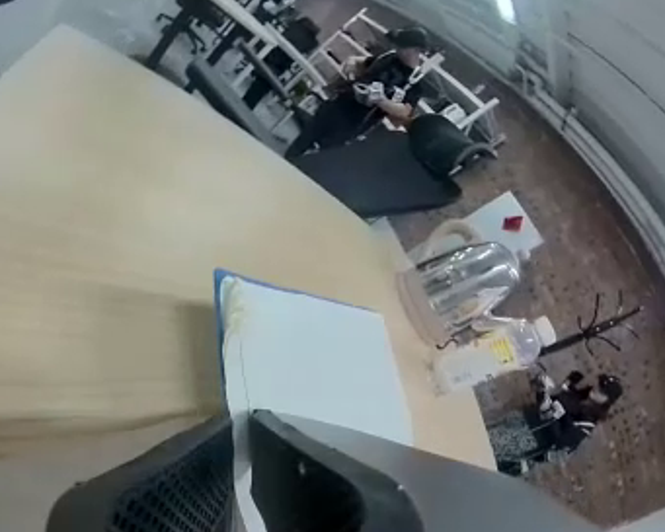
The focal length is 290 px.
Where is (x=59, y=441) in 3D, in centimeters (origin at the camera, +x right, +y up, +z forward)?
(-9.6, -6.8, 6.8)

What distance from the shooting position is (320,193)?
469mm

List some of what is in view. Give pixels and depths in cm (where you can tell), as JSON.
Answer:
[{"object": "metal kettle", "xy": [465, 271], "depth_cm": 53.5}, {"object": "white page", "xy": [312, 359]}]

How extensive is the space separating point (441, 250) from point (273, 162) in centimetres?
38.0

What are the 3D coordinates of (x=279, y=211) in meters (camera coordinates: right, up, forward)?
(-0.055, 0.059, 0.313)

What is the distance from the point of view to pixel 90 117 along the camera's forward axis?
0.150m

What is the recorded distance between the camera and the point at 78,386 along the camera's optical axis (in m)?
0.085

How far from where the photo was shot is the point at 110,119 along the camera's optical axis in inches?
6.49

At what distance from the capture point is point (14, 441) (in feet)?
0.179

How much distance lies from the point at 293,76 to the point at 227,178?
382.2 centimetres

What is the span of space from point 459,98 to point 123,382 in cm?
388.2

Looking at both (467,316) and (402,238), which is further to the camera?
(402,238)

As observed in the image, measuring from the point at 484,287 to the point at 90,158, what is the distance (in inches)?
22.40

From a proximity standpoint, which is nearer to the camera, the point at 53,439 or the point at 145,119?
the point at 53,439

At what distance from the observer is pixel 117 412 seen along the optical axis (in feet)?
0.308

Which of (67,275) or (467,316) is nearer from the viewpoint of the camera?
(67,275)

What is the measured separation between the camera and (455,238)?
23.80 inches

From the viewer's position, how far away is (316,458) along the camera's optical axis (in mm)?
74
